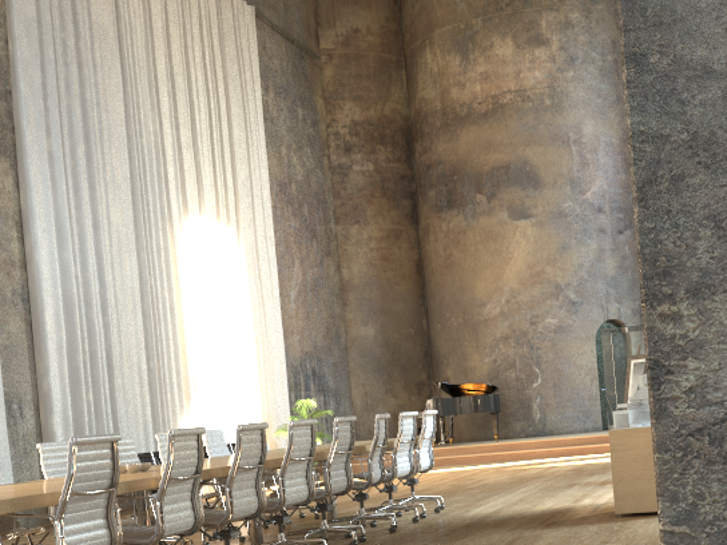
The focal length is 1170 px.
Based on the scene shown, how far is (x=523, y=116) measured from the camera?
80.9ft

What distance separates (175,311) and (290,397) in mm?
4938

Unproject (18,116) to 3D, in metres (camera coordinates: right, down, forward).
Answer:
(-4.19, -1.85, 14.91)

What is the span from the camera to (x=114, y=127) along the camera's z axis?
1696cm

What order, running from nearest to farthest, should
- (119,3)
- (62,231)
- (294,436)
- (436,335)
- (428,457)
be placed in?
(294,436), (428,457), (62,231), (119,3), (436,335)

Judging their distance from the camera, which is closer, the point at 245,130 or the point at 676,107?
the point at 676,107

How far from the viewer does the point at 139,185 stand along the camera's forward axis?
17430 mm

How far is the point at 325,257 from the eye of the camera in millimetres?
25064

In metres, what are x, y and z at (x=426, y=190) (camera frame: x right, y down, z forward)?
(1.39, -1.74, 26.14)

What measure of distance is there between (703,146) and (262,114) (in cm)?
1990

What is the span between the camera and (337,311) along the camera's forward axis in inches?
998

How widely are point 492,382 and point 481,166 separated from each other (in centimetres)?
446

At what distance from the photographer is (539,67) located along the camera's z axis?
24.8m

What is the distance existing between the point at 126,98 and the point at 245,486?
11.0 m

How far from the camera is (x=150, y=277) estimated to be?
1728 centimetres

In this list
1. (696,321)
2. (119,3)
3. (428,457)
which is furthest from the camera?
(119,3)

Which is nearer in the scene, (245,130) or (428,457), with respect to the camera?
(428,457)

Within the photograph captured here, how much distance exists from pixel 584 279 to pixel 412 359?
14.3ft

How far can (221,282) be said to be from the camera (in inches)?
770

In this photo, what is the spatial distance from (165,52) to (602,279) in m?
10.3

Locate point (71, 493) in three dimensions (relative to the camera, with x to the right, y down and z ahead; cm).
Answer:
(-138, 104, 551)

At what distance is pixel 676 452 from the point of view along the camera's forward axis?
277cm

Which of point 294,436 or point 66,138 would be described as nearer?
point 294,436
